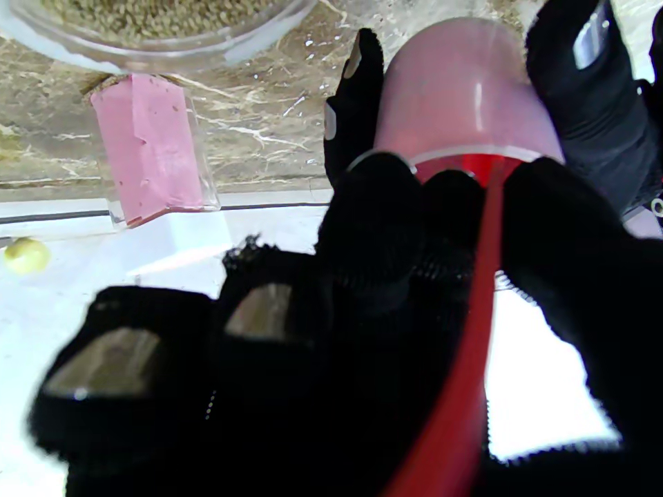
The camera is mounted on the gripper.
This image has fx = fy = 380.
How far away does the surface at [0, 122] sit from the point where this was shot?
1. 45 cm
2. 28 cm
2

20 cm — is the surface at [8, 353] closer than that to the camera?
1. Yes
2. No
2

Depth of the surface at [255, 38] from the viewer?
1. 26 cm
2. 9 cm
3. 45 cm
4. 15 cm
1

